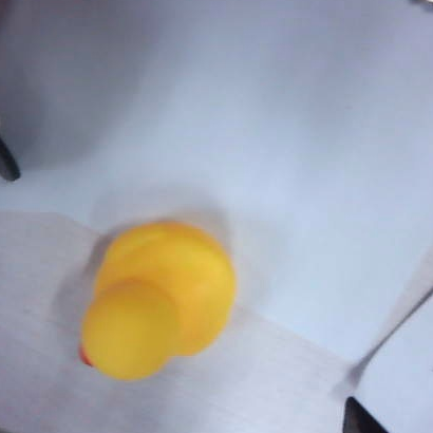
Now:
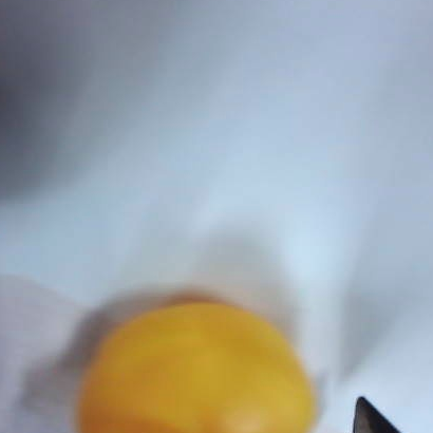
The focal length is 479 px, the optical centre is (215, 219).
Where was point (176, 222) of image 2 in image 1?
[153, 178]
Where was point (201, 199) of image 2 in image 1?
[167, 164]
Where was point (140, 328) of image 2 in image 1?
[130, 235]
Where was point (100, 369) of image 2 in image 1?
[106, 258]
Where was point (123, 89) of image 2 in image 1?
[122, 101]
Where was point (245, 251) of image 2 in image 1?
[195, 196]
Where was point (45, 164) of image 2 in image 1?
[78, 145]
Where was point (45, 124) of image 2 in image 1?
[78, 121]
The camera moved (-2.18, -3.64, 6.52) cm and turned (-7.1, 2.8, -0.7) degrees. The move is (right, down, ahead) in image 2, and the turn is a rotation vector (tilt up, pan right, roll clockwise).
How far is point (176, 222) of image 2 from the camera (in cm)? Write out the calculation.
In image 1: (153, 178)
Lens distortion: small
With the camera's turn undone = (153, 178) rotated by (7.1, -2.8, 0.7) degrees = (128, 116)
Disparity in y = 116 - 222 = -106 px
Pixels from centre = 116 - 219 = -103 px
Depth = (focal length × move down - pixels from centre × move ahead) / disparity = (479 × (-3.64) - (-103) × 6.52) / (-106) = (-1743.56 - (-671.56)) / (-106) = -1072 / (-106) = 10.1 cm
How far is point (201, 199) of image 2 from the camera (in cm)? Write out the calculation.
In image 1: (167, 164)
Lens distortion: small
With the camera's turn undone = (167, 164) rotated by (7.1, -2.8, 0.7) degrees = (143, 101)
Disparity in y = 101 - 199 = -98 px
Pixels from centre = 101 - 219 = -118 px
Depth = (focal length × move down - pixels from centre × move ahead) / disparity = (479 × (-3.64) - (-118) × 6.52) / (-98) = (-1743.56 - (-769.36)) / (-98) = -974.2 / (-98) = 9.9 cm
